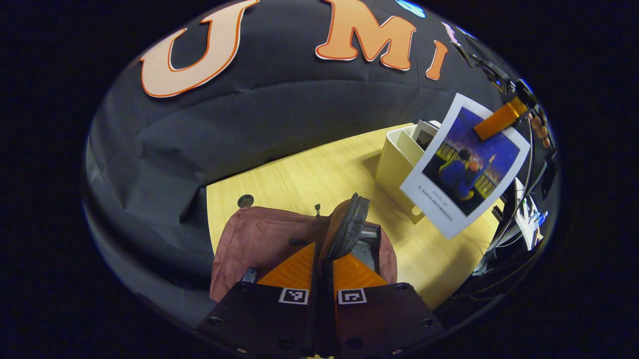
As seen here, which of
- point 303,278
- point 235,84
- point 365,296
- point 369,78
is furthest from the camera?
point 369,78

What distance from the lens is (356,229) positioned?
116 millimetres

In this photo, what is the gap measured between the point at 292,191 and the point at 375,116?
50.0 centimetres

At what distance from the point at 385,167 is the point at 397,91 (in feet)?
1.316

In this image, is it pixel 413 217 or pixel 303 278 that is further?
pixel 413 217

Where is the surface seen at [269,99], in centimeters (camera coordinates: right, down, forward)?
(-12.7, -24.9, 35.0)

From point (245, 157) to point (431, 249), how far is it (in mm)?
698

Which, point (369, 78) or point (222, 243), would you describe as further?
point (369, 78)

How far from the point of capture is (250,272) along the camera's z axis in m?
0.259

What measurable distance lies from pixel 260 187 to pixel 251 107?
0.302 meters

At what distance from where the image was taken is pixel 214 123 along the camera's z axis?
32.9 cm

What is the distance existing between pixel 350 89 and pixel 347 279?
0.542 metres

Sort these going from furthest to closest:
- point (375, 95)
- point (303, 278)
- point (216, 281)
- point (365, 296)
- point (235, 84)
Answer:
point (375, 95) > point (235, 84) > point (216, 281) > point (303, 278) > point (365, 296)

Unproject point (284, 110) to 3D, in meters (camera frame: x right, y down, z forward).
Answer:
(-0.094, -0.237, 0.405)

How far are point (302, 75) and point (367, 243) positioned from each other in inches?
19.66

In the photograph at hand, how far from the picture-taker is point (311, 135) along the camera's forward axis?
55.9 cm

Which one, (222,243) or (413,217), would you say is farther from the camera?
(413,217)

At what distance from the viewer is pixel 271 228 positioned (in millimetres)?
330

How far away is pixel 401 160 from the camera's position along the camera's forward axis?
0.378 meters

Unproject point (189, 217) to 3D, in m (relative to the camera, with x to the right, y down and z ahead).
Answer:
(-0.441, 0.130, 0.408)

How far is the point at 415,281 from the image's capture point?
0.307 m

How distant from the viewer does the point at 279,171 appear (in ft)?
1.875

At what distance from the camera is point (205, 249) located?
422 millimetres
